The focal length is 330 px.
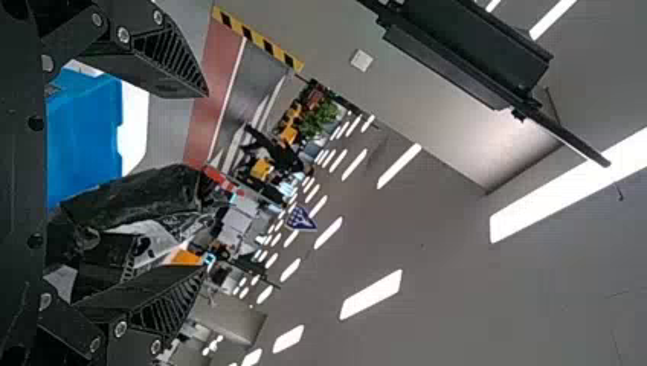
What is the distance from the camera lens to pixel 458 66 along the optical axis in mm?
1499

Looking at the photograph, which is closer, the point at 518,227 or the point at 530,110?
the point at 530,110

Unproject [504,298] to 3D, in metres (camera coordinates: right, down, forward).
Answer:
(1.118, 0.723, 2.031)

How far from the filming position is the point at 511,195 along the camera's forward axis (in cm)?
254.2

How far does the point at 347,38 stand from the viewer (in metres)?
2.33

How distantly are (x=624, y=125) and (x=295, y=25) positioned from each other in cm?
221.7

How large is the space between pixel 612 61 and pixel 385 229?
280.6 centimetres

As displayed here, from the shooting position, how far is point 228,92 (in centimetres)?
412.4

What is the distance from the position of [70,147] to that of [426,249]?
308.1cm

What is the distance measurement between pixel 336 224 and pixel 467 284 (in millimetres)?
3935

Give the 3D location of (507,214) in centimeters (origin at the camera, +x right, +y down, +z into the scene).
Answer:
(135.4, 24.1, 242.4)

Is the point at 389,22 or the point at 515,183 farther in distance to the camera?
the point at 515,183

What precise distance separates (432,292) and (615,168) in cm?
152.7

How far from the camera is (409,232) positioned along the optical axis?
3734 mm

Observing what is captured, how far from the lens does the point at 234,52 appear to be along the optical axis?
11.592 ft

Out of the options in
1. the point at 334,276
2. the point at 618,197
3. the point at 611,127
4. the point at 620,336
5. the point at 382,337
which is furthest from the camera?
the point at 334,276

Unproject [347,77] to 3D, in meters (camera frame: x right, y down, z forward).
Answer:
(0.178, -0.805, 2.530)

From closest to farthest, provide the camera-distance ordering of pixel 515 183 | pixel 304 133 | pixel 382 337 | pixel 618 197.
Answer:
pixel 618 197
pixel 515 183
pixel 382 337
pixel 304 133

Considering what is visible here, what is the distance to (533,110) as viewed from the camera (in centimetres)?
151.3

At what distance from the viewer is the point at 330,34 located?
2346 millimetres

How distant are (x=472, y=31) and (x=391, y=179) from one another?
3.91 metres

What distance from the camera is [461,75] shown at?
160.0cm
